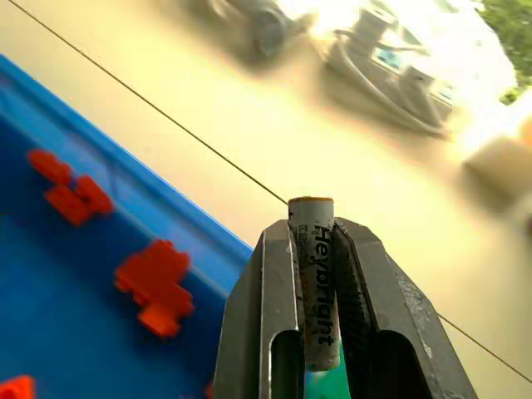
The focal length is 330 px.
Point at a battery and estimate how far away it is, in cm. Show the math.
Location: (311, 214)
Edges: (310, 197), (318, 371)
Apparent size = sqrt((318 - 310)**2 + (371 - 197)**2) = 174 px
True size ~ 4.8 cm
Distance = focal length * true size / apparent size = 330 * 4.8 / 174 = 9.1 cm
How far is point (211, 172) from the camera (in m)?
0.278
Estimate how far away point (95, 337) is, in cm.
19.1
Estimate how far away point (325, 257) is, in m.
0.091
